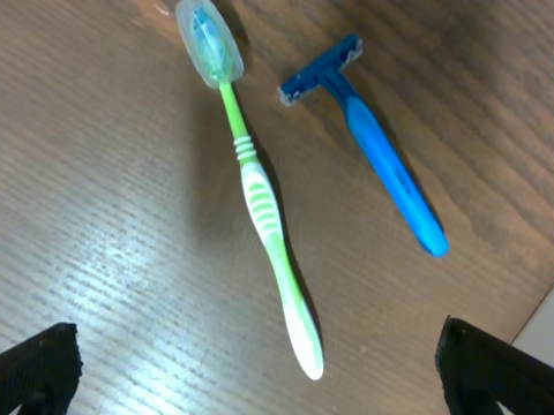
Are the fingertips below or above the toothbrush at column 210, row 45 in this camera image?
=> below
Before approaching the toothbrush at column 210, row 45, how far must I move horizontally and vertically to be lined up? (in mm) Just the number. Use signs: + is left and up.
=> [17, 64]
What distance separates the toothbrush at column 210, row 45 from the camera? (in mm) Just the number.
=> 157
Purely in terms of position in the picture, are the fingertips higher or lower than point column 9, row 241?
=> lower
